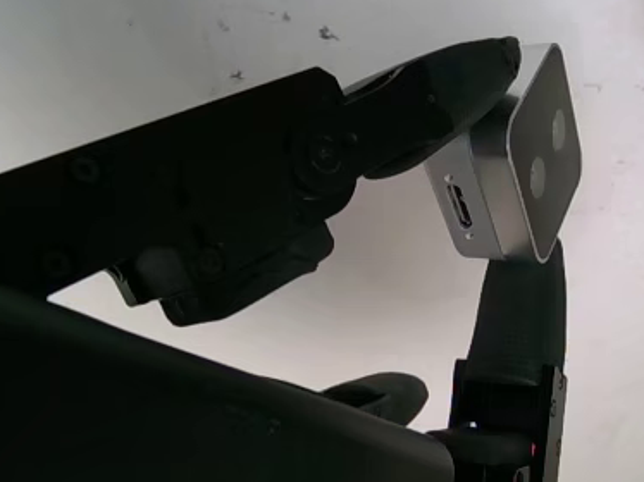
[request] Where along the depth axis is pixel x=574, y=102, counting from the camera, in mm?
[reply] 234 mm.
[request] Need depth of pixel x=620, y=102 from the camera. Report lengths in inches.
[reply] 9.3 in.
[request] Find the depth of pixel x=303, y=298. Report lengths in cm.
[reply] 29.7 cm.
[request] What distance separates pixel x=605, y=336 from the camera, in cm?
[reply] 34.5 cm.
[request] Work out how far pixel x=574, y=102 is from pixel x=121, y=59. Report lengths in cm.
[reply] 15.0 cm.
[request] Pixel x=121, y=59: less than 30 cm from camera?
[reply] Yep.
